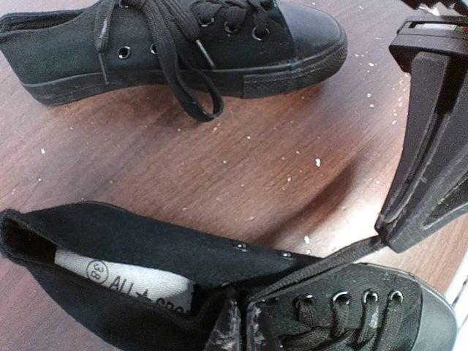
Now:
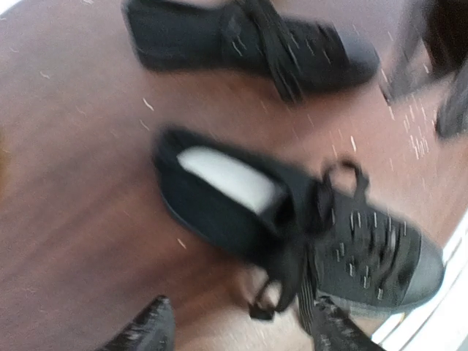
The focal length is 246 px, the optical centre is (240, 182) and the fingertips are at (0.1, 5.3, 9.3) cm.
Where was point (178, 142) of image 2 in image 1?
[16, 227]
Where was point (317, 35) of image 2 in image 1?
[236, 3]
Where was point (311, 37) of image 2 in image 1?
[226, 9]
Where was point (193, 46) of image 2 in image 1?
[69, 65]
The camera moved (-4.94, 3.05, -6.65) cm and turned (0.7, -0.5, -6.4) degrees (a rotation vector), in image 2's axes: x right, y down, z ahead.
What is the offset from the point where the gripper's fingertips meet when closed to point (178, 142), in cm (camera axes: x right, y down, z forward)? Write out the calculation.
In image 1: (16, 227)
Lens distortion: too large to triangulate
Depth by eye ≈ 12.9 cm
Right of the camera ≈ -3.4 cm
Down from the camera ≈ -2.2 cm
From the fingertips = (right, down, depth) - fingertips = (-3.4, -2.2, 12.9) - (0.1, 5.3, 9.3) = (-3.5, -7.5, 3.6) cm
Between the fingers? no
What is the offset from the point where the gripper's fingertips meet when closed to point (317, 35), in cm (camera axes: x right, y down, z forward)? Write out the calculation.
In image 1: (236, 3)
Lens distortion: too large to triangulate
Depth by eye ≈ 18.5 cm
Right of the camera ≈ 6.9 cm
Down from the camera ≈ -13.1 cm
From the fingertips = (right, down, depth) - fingertips = (6.9, -13.1, 18.5) - (0.1, 5.3, 9.3) = (6.8, -18.4, 9.2) cm
Between the fingers? no
